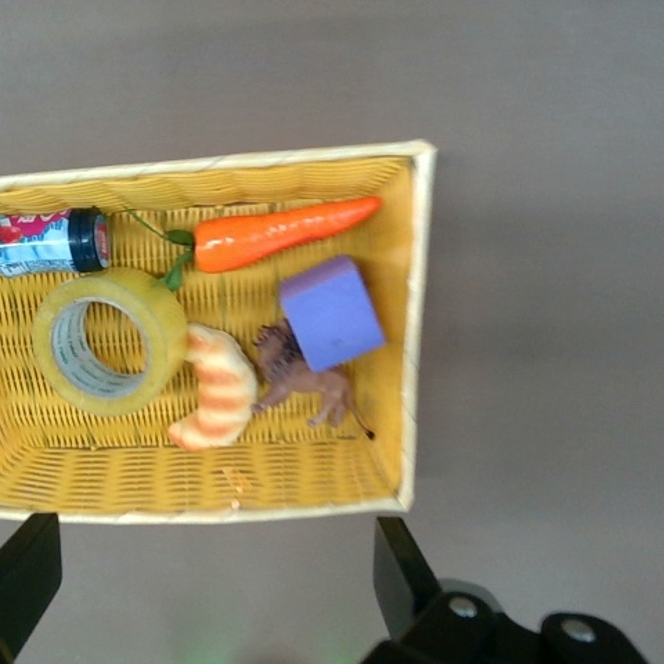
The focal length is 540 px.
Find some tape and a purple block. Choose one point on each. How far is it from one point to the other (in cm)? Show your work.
Tape: pixel (96, 388), depth ≈ 42.5 cm
Purple block: pixel (327, 303), depth ≈ 38.9 cm
Offset across the image ≈ 19.0 cm
Depth offset = 42.5 - 38.9 = 3.6 cm
Straight-line distance = √(offset across the image² + depth offset²) = √(19.0² + 3.6²) = 19.3 cm
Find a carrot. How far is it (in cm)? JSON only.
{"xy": [228, 242], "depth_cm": 38.8}
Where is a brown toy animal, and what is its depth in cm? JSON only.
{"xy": [284, 367], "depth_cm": 43.7}
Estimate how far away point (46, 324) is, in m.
0.405
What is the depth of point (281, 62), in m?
0.383
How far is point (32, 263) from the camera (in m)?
0.389
